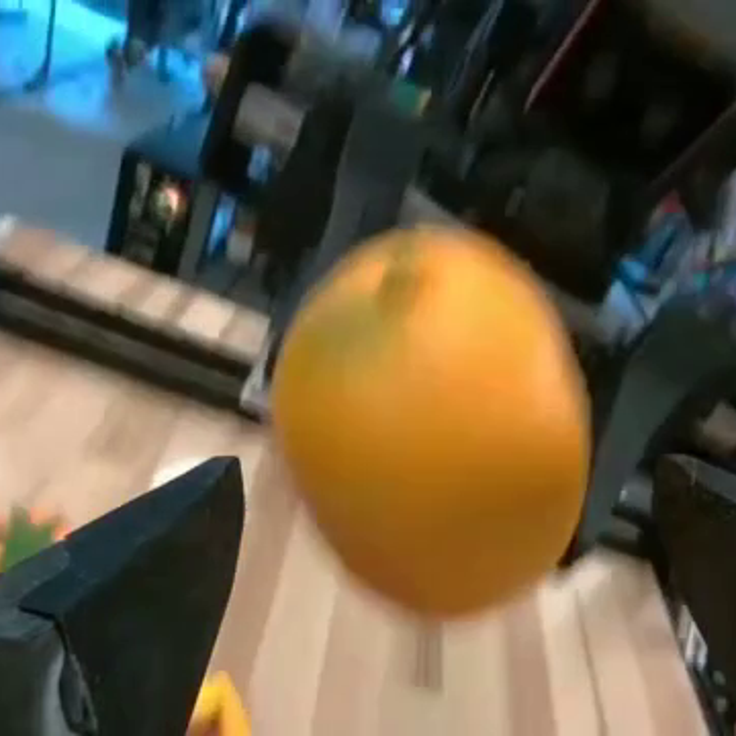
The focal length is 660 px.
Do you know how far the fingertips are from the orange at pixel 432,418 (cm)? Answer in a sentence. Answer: The distance separating the orange at pixel 432,418 from the fingertips is 2.0 centimetres.
